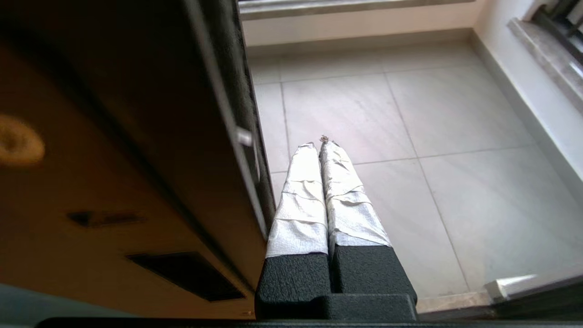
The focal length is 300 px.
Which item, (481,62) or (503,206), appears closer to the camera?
(503,206)

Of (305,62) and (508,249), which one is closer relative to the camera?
(508,249)

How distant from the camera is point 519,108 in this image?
1.444 metres

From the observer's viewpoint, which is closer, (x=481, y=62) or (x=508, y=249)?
(x=508, y=249)

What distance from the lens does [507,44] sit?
58.42 inches

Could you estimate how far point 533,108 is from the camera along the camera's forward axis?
1374 mm

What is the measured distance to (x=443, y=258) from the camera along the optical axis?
1.128 meters

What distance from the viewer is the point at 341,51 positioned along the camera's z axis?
5.658ft

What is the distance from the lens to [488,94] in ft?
5.062

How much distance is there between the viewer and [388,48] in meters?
1.732

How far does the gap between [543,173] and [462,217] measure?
464 millimetres

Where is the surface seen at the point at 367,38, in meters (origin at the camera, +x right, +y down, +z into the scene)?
(0.444, -0.765, 1.703)

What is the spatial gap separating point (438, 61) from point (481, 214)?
0.935m

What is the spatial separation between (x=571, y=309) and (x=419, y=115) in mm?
978

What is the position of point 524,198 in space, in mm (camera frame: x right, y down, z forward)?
(988, 121, 1237)

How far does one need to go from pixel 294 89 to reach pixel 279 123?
23.6 centimetres

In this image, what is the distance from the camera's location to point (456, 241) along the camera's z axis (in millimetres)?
1157

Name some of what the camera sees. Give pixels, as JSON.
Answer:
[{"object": "door stile", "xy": [137, 137]}]
